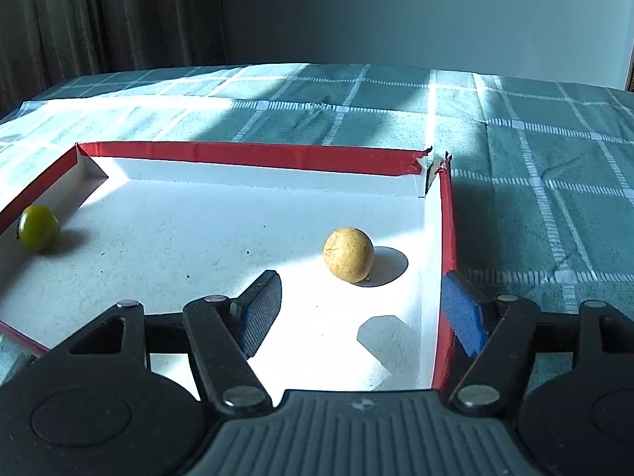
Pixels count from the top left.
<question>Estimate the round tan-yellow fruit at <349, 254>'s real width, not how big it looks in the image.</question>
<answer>28 mm</answer>
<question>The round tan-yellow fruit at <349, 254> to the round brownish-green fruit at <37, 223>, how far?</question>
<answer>230 mm</answer>
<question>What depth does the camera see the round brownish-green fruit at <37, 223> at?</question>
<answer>221 mm</answer>
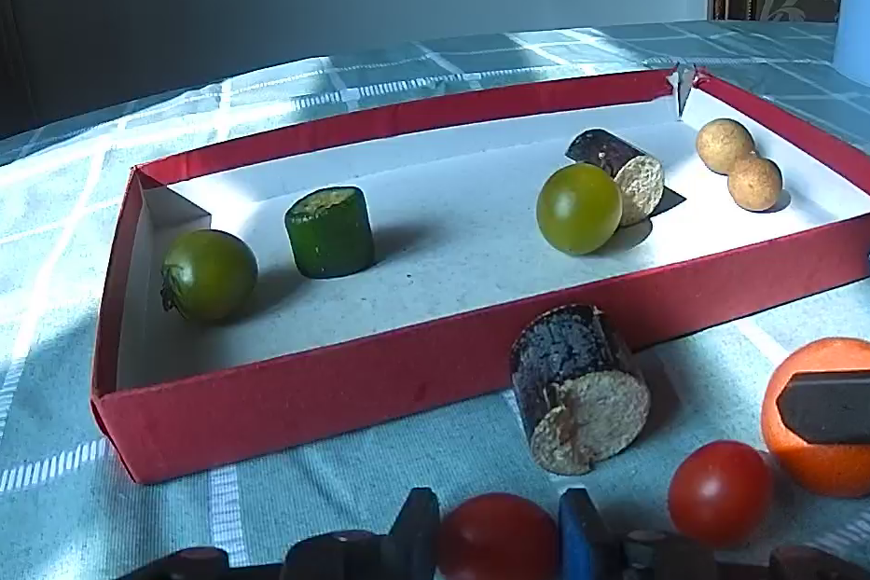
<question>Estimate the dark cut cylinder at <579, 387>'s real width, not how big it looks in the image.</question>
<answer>33 mm</answer>
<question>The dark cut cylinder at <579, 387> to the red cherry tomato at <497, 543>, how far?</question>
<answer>50 mm</answer>
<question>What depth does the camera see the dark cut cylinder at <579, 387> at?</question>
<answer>173 mm</answer>
